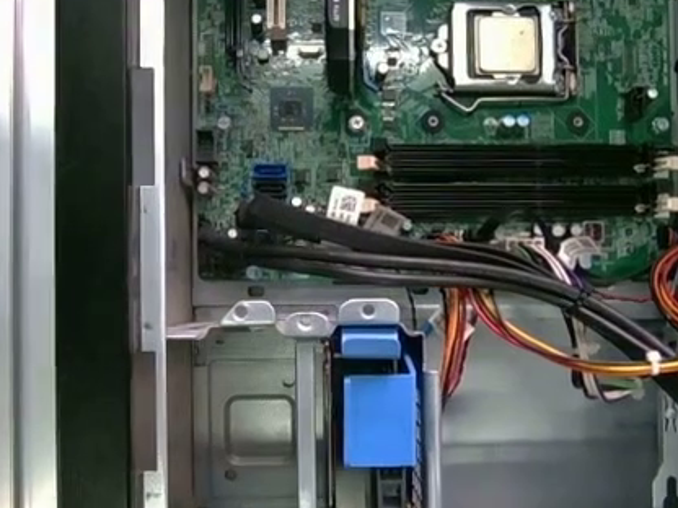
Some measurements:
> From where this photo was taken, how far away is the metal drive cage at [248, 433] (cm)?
32.8
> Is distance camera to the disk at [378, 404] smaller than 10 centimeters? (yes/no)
no
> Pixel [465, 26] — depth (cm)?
33.0
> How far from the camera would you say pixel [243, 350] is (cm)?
33.1
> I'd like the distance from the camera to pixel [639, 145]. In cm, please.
32.7
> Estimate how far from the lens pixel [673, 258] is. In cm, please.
30.1
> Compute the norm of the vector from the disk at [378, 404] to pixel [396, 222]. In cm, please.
10.4
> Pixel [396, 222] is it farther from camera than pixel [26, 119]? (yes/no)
no
